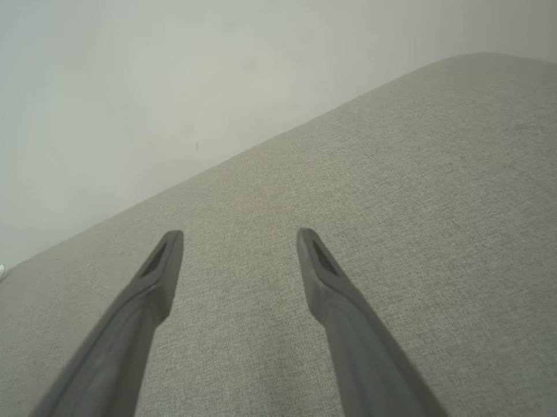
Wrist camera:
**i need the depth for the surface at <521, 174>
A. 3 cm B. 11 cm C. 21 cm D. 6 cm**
C

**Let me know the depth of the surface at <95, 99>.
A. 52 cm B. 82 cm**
A

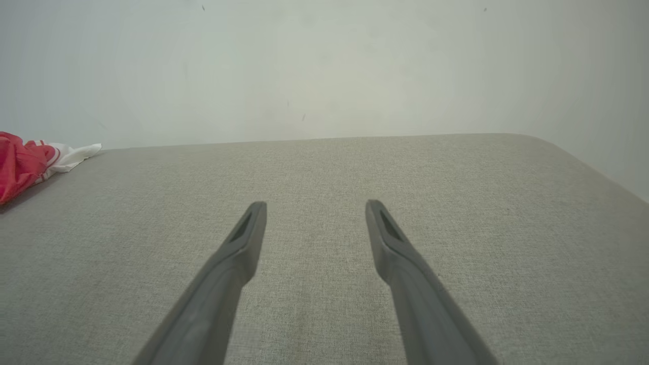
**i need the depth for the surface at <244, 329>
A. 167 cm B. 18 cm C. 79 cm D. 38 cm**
B

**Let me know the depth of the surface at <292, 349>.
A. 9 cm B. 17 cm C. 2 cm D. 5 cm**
B

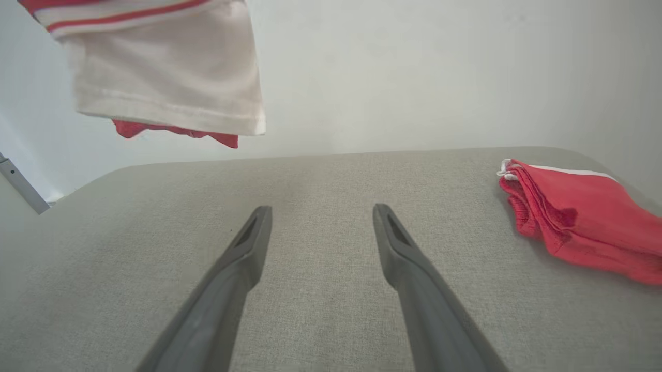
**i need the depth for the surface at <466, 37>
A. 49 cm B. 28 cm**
A

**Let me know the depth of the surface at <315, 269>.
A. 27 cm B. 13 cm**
A

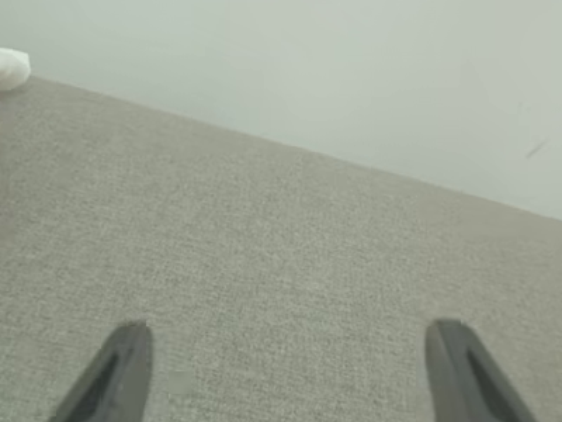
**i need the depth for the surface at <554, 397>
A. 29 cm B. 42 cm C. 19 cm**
A

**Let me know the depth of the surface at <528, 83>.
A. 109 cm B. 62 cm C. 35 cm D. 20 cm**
B

